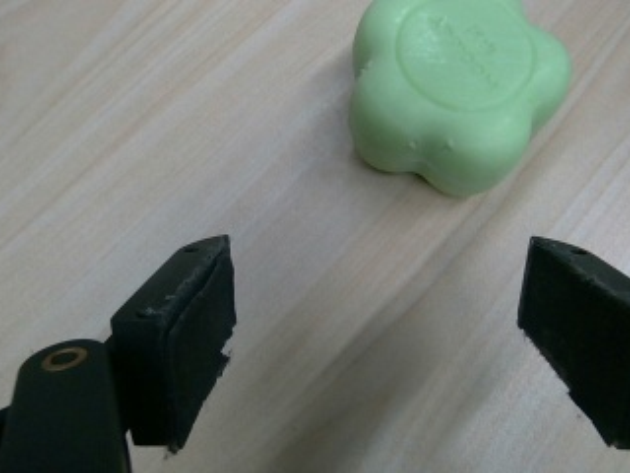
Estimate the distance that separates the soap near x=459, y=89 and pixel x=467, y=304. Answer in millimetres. 66 mm
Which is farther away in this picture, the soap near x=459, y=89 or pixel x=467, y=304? pixel x=467, y=304
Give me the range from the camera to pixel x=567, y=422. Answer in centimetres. 12.4 cm
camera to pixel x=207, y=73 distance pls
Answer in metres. 0.160 m
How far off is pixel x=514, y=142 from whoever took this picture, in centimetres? 11.2 cm
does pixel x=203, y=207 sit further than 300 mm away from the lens no
